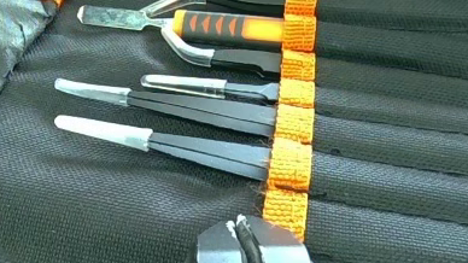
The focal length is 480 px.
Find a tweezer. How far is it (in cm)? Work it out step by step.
Location: (244, 117)
Edges: (55, 79), (274, 123)
Size in the image = √((274 − 55)² + (123 − 79)²) = 223 px
Actual size ≈ 6.6 cm
Distance = focal length × actual size / size in the image = 480 × 6.6 / 223 = 14.2 cm
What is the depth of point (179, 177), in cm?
11.5
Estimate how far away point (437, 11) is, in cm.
14.9
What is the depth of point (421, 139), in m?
0.124
